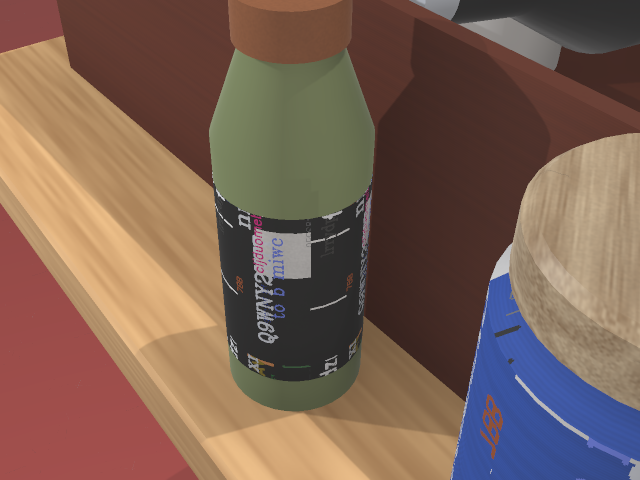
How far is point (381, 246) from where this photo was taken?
0.270 metres

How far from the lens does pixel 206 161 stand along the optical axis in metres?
0.350

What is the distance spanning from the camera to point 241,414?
26.4 centimetres

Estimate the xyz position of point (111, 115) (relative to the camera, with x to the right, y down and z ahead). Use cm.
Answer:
(-10.1, -6.0, 39.9)

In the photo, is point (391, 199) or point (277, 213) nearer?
point (277, 213)

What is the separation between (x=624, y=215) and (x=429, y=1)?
0.165 meters

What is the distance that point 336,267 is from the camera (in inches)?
9.02

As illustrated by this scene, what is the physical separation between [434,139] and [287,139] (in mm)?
47

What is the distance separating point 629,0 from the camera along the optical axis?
320 mm

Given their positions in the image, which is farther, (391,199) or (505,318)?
(391,199)

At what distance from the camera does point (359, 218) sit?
226mm

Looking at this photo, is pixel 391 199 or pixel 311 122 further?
pixel 391 199

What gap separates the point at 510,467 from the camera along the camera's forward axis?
0.448 ft

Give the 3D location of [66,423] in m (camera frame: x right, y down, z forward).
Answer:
(-0.396, 0.287, 1.285)

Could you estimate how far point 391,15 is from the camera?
8.66 inches

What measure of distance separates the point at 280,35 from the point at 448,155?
0.205 ft
